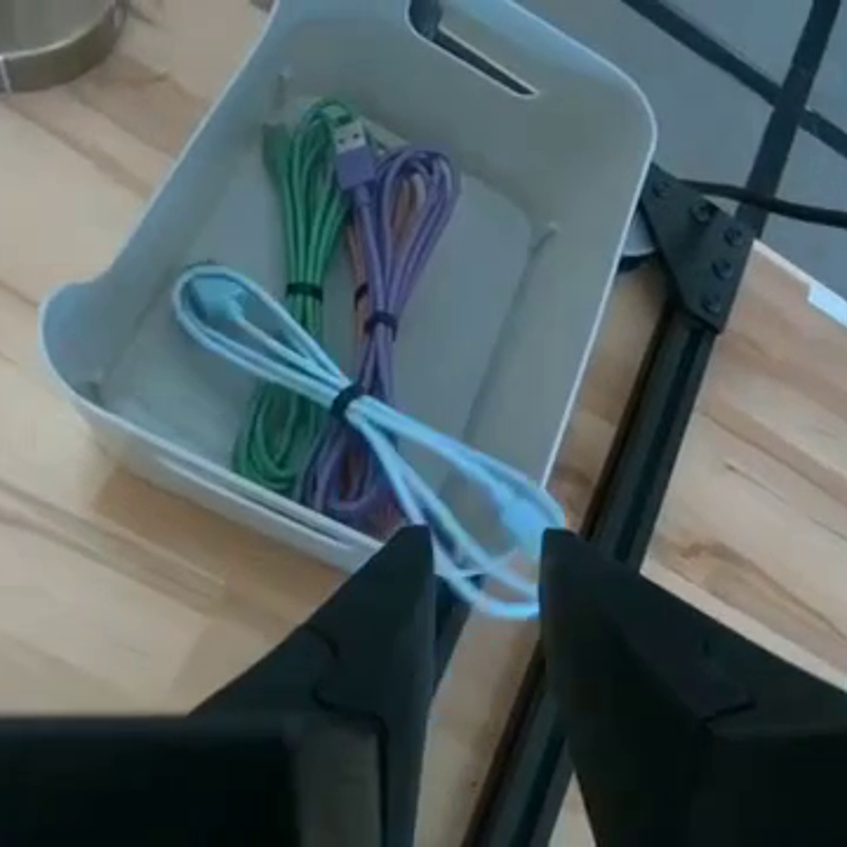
- The gripper must shift which way to line up with the white bin at pixel <591, 165>, left or right? Reply in plain English.
- The white bin at pixel <591, 165> is positioned to the gripper's right.
- How far ahead along the tool axis is the white bin at pixel <591, 165> from the TCP in centimeters? Reply in plain English.
- Counting only the direction the gripper points, the white bin at pixel <591, 165> is ahead of the jaw tips by 21.2 centimeters.
- Up or down from the gripper's aim in the wrist cam: how far to the white bin at pixel <591, 165> in centimeters? Reply in plain English.
- The TCP, moving up or down in the tool frame to center on the white bin at pixel <591, 165>, needs to go 4.7 centimeters up.
